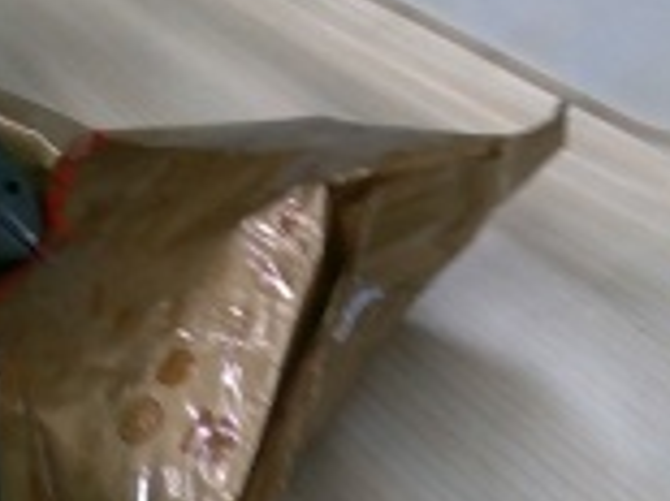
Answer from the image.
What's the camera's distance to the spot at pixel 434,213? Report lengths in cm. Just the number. 13.0
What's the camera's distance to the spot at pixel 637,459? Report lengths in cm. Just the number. 14.1
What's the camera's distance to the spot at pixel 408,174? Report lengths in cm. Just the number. 12.4
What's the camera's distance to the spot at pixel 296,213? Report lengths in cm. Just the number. 11.9
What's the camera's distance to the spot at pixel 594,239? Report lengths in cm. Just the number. 16.6
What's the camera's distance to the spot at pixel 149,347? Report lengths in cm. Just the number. 11.7
